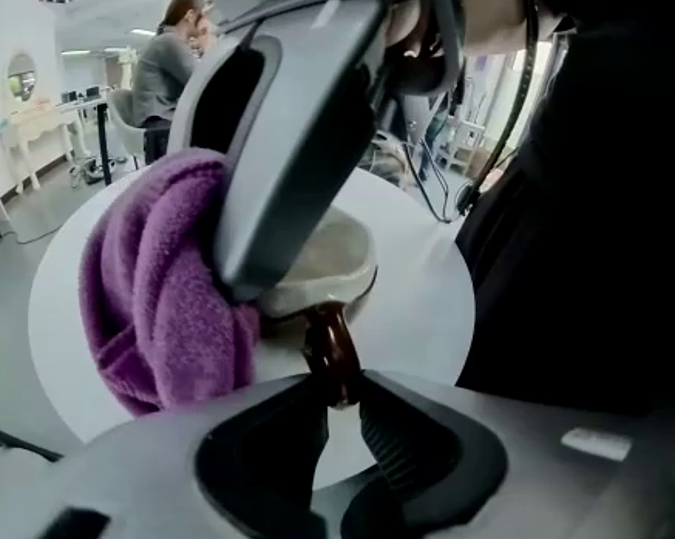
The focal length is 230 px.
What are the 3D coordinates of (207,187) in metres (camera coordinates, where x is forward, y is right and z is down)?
(0.076, -0.048, -0.030)

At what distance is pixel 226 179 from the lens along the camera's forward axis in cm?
7.7

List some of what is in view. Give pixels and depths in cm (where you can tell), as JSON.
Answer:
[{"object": "purple cloth", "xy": [162, 288], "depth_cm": 7.4}, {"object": "mug", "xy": [328, 263]}]

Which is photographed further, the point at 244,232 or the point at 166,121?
the point at 166,121

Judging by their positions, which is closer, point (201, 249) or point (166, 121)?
point (201, 249)

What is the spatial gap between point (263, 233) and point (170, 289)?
0.040 metres

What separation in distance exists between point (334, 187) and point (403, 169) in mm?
1409

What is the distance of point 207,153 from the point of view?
0.257 feet

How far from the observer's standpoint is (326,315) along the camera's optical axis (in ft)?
0.301

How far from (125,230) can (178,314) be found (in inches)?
1.61

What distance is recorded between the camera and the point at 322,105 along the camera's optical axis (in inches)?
2.49

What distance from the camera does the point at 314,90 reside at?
0.207 ft

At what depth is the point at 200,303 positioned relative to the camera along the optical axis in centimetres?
7.8

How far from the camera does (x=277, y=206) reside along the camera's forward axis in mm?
74

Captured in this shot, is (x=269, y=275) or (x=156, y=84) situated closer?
(x=269, y=275)

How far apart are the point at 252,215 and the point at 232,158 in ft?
0.082

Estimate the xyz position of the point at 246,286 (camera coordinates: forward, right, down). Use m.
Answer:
(0.088, -0.036, 0.007)

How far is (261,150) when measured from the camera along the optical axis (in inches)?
2.75
